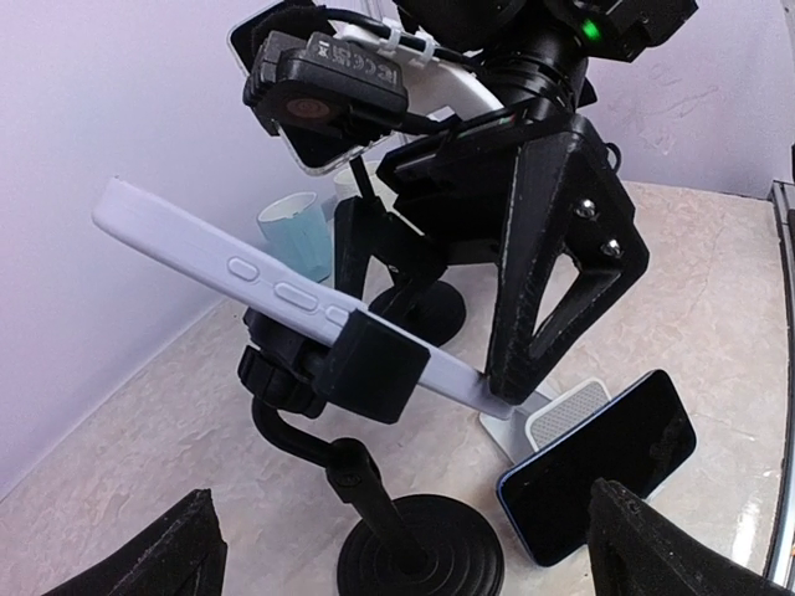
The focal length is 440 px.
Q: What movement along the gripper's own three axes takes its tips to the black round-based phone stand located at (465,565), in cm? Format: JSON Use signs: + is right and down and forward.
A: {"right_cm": 4.1, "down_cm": 17.0, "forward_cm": 8.0}
